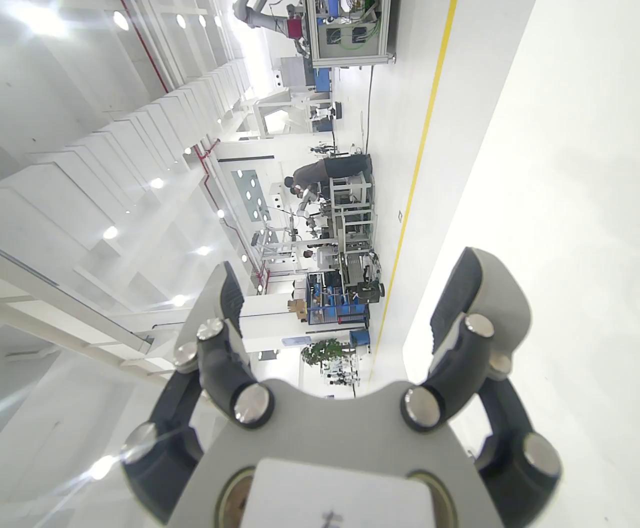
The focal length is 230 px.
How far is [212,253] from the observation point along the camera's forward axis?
207.37 inches

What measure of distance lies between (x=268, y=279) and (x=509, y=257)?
22.533 feet

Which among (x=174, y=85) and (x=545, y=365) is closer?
(x=545, y=365)

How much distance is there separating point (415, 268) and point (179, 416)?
2.53 meters

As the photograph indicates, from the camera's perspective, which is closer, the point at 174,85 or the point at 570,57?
the point at 570,57

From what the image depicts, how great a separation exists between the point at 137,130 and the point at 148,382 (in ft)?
15.31

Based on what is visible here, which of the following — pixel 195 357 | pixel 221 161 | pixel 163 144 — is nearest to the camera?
pixel 195 357

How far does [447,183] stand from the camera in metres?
1.63

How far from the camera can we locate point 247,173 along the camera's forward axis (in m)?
5.99

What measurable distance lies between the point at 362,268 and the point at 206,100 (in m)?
4.36

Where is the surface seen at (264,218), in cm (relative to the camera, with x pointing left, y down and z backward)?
(214.9, -80.8, -638.2)

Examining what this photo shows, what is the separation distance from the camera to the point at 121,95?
3.22m

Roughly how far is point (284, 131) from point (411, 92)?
403.1 cm

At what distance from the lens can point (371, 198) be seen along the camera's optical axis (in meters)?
4.18

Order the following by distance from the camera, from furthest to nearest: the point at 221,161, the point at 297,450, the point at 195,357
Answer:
the point at 221,161 > the point at 195,357 > the point at 297,450

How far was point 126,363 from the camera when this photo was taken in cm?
397.9

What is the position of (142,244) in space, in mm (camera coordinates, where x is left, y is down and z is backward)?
(3018, -34, -3420)

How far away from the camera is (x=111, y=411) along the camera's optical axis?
380.6 cm

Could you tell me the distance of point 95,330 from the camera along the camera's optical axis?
3.12 m

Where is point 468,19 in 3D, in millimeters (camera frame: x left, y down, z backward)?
(-722, -1266, -1240)

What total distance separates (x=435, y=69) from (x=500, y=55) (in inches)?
25.62

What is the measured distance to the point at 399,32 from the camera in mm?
2116

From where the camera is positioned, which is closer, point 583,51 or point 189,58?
point 583,51
